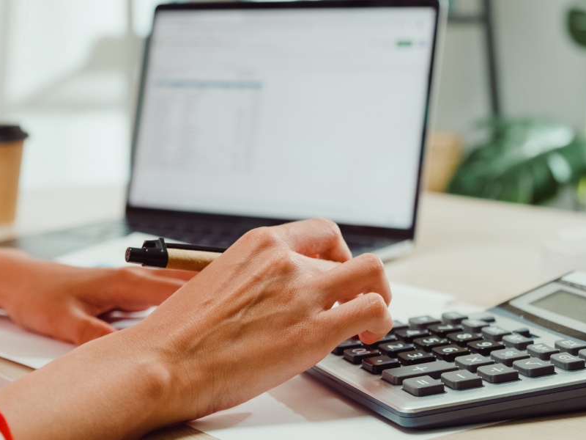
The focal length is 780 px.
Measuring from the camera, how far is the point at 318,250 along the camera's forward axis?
19.3 inches

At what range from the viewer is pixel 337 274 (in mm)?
443

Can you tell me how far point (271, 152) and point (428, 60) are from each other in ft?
0.68

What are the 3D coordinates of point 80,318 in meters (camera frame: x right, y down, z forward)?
(-0.15, 0.07, 0.53)

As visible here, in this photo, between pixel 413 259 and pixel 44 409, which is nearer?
pixel 44 409

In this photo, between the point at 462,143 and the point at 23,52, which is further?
the point at 462,143

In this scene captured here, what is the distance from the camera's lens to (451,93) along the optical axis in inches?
119

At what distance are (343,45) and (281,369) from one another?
56 centimetres

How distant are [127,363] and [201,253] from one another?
0.11 metres

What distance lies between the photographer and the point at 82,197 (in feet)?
3.87

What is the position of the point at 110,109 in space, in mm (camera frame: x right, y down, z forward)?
(-531, -320, 2234)

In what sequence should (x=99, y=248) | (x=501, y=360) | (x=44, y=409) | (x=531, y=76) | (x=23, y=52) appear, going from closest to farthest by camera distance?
(x=44, y=409), (x=501, y=360), (x=99, y=248), (x=23, y=52), (x=531, y=76)

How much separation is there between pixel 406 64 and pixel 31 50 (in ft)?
4.48

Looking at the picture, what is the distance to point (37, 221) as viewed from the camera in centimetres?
100

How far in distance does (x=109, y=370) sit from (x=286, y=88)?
0.58m

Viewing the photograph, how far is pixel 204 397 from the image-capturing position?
40cm

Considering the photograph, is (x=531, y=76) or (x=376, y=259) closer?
(x=376, y=259)

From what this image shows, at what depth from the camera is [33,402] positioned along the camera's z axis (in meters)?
0.36

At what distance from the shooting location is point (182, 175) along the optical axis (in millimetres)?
954

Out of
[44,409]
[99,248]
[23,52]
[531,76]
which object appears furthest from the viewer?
[531,76]

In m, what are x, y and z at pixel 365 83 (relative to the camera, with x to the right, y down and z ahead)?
(0.08, -0.15, 0.89)

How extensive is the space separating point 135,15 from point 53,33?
0.98 feet

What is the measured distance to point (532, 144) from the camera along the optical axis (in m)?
2.42
